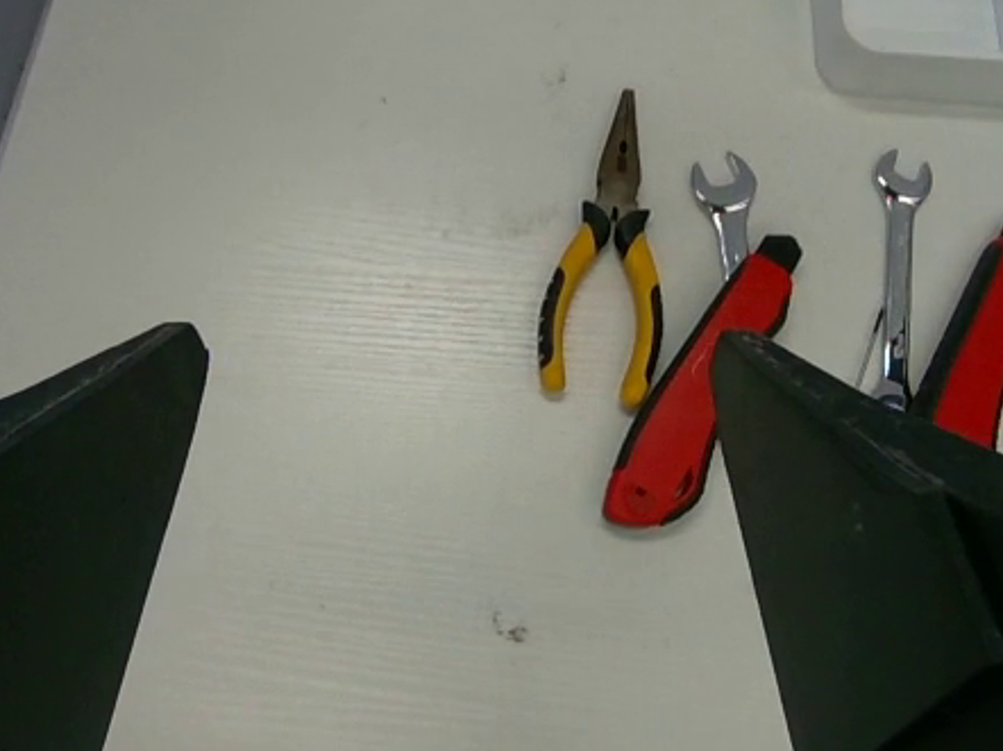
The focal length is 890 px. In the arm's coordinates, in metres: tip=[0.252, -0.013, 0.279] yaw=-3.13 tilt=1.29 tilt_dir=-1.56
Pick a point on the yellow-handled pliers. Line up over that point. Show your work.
Yellow-handled pliers: pixel (616, 218)
Going straight down, the gripper lands at: (464, 518)
Error right in the image ≈ 0.072 m
Error up in the image ≈ 0.140 m
Image right, in the arm's axes = (cos(yaw), sin(yaw)) = (cos(-3.13), sin(-3.13)) = (-1.000, -0.012)
Image up, in the arm's axes = (-sin(yaw), cos(yaw)) = (0.012, -1.000)
Move = error right × image right + error up × image up = 0.072 × (-1.000, -0.012) + 0.140 × (0.012, -1.000) = (-0.070, -0.141) m
Goal = tip + move = (0.252, -0.013) + (-0.070, -0.141) = (0.182, -0.154) m
Distance to move = √((-0.070)² + (-0.141)²) = 0.157 m
Already lined up (within 0.02 m)? 0.157 ≥ 0.02, so no
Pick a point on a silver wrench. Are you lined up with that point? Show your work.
Silver wrench: pixel (727, 203)
Going straight down, the gripper lands at: (464, 518)
Error right in the image ≈ 0.129 m
Error up in the image ≈ 0.152 m
Image right, in the arm's axes = (cos(yaw), sin(yaw)) = (cos(-3.13), sin(-3.13)) = (-1.000, -0.012)
Image up, in the arm's axes = (-sin(yaw), cos(yaw)) = (0.012, -1.000)
Move = error right × image right + error up × image up = 0.129 × (-1.000, -0.012) + 0.152 × (0.012, -1.000) = (-0.127, -0.154) m
Goal = tip + move = (0.252, -0.013) + (-0.127, -0.154) = (0.125, -0.167) m
Distance to move = √((-0.127)² + (-0.154)²) = 0.200 m
Lined up (within 0.02 m)? 0.200 ≥ 0.02, so no
